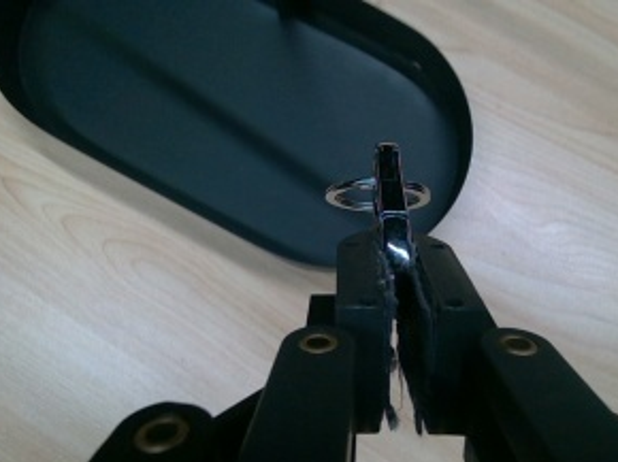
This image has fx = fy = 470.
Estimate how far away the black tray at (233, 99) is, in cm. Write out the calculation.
Real span ~ 25.7 cm
Edge pixels: (50, 133), (469, 133)
Span in the image = 469 - 50 = 419 px
Distance = focal length * real span / span in the image = 470 * 25.7 / 419 = 28.8 cm
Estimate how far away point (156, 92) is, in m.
0.29
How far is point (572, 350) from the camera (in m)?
0.27
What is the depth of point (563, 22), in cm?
30.0
